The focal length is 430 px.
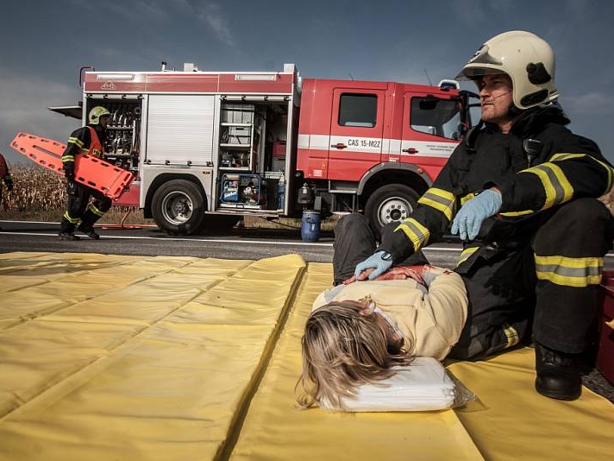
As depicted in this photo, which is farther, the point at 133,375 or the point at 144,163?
the point at 144,163

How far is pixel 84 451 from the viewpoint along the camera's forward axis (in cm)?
122

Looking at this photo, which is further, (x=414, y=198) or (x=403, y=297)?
(x=414, y=198)

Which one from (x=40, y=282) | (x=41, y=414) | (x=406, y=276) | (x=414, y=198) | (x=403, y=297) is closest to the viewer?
(x=41, y=414)

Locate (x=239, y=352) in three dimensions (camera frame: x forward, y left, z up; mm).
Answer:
(2027, 316, -569)

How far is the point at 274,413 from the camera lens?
1.49 meters

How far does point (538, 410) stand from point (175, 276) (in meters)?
2.98

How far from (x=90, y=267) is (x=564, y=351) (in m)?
3.94

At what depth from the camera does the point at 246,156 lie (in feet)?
28.7

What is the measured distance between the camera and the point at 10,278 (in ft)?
11.3

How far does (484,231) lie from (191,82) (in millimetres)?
8104

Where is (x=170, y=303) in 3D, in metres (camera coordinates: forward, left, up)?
(2.84, 0.89, -0.48)

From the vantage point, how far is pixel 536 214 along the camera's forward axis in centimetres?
189

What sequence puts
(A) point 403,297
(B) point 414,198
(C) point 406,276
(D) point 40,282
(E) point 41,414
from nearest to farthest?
(E) point 41,414 → (A) point 403,297 → (C) point 406,276 → (D) point 40,282 → (B) point 414,198

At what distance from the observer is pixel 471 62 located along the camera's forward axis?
2198 millimetres

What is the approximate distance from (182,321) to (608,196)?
19363mm

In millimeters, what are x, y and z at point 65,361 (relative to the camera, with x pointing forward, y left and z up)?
(1846, 1022, -554)

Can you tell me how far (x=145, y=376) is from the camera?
174 centimetres

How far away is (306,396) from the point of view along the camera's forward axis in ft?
5.25

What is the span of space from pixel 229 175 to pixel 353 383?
7.52 meters

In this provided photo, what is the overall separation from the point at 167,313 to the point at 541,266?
78.9 inches

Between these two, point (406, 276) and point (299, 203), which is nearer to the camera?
point (406, 276)

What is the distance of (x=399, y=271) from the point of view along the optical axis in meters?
2.21
